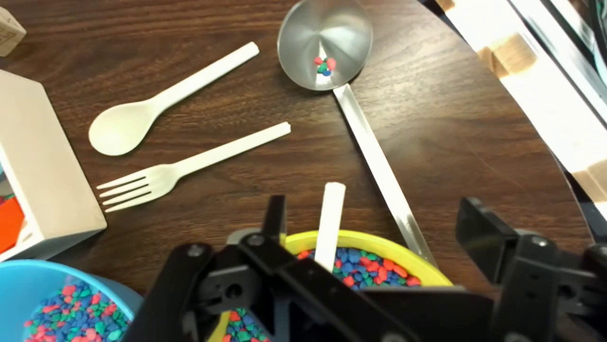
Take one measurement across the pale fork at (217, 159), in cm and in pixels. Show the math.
Physical span ≈ 13.5 cm
Opposite edges: (115, 196), (277, 138)
Span in pixels = √((277 − 115)² + (196 − 138)²) = 172 px
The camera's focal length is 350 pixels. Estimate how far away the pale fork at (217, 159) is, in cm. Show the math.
Depth = focal length × physical span ÷ span in pixels = 350 × 13.5 ÷ 172 = 27.5 cm
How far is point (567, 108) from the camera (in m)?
0.39
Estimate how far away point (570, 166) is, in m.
0.37
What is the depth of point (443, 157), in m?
0.26
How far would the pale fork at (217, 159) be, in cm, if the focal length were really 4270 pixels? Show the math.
Depth = focal length × physical span ÷ span in pixels = 4270 × 13.5 ÷ 172 = 335.1 cm
